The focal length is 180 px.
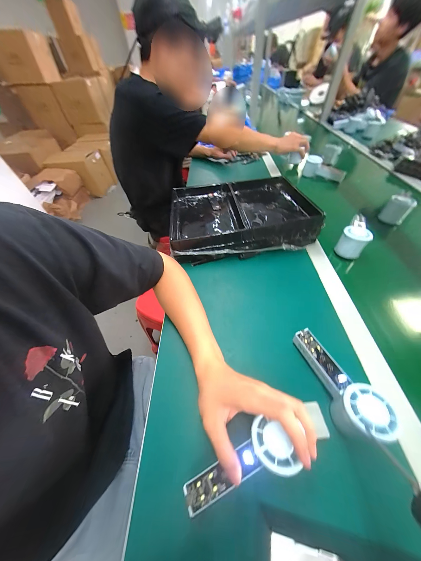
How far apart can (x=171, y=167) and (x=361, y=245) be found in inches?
25.90

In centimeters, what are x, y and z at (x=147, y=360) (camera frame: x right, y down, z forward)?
(-18.1, 23.1, 53.0)

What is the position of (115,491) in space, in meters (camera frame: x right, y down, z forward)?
(-0.178, 0.396, 0.346)

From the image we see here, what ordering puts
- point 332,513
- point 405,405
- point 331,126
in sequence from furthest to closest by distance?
1. point 331,126
2. point 405,405
3. point 332,513

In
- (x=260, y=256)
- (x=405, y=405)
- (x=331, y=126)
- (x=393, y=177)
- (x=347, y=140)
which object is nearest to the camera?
(x=405, y=405)

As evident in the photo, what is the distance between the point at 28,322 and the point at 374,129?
154.1 centimetres

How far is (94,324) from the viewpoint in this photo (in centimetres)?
28.6

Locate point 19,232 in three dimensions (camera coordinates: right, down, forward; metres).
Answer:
(-0.186, -0.047, 0.180)

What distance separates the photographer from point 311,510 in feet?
0.677

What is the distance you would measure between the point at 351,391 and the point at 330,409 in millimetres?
58

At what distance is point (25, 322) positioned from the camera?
7.30 inches

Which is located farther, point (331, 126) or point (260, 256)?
point (331, 126)

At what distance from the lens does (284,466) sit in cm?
19.0

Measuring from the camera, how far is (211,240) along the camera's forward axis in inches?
17.21

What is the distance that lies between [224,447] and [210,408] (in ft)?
0.133

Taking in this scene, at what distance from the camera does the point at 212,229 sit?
50.0 cm

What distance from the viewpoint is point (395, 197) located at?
0.505 m

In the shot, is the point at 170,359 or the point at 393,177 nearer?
the point at 170,359

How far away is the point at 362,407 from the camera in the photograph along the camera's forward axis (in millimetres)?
226

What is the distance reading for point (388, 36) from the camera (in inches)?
45.27

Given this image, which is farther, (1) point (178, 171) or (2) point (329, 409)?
(1) point (178, 171)

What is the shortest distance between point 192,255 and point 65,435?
0.366 metres

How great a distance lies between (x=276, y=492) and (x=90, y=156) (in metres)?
2.979
